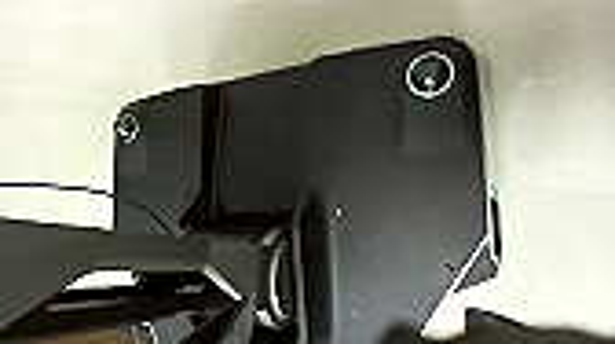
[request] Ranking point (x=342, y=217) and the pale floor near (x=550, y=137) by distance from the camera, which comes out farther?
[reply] pale floor near (x=550, y=137)
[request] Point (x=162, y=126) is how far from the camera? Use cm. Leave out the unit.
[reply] 59.3
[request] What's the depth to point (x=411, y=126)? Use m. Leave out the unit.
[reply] 0.406
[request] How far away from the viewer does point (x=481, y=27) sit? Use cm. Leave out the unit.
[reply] 60.7
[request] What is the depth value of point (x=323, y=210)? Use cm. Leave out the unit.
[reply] 44.2
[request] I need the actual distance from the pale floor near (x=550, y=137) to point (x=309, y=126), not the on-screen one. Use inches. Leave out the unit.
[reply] 17.2
